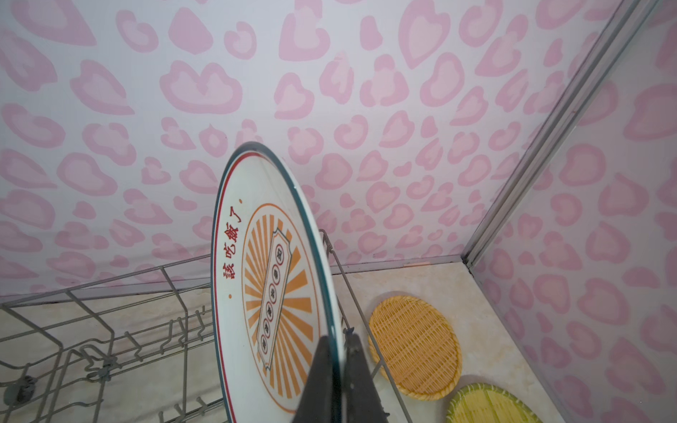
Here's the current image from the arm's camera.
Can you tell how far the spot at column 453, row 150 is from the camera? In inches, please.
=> Roughly 18.3 inches
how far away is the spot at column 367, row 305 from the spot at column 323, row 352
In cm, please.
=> Roughly 47.2 centimeters
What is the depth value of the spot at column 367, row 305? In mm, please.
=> Roughly 527 millimeters
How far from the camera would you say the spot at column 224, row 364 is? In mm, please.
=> Roughly 207 millimeters
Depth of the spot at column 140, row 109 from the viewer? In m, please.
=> Roughly 0.331 meters
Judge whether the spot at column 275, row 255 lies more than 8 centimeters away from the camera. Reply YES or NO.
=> YES
